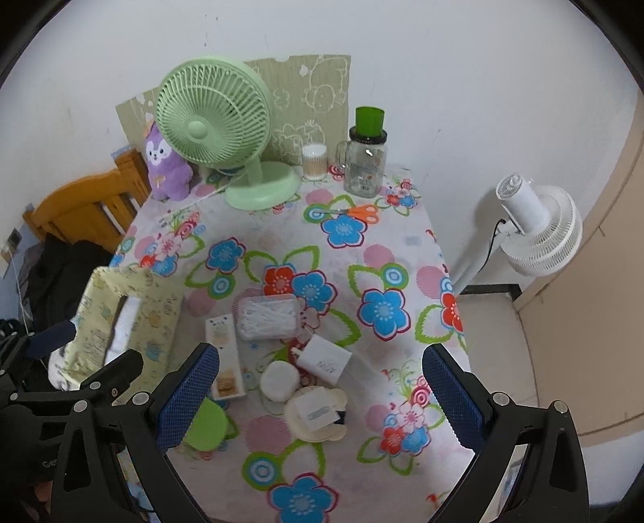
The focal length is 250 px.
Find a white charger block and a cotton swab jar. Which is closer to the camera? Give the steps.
White charger block: pixel (320, 358), depth ≈ 29.6 cm
Cotton swab jar: pixel (265, 316), depth ≈ 33.6 cm
Compare the depths: 29.6 < 33.6
Answer: white charger block
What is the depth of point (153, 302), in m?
0.284
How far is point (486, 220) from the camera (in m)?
0.716
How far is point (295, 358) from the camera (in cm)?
32.3
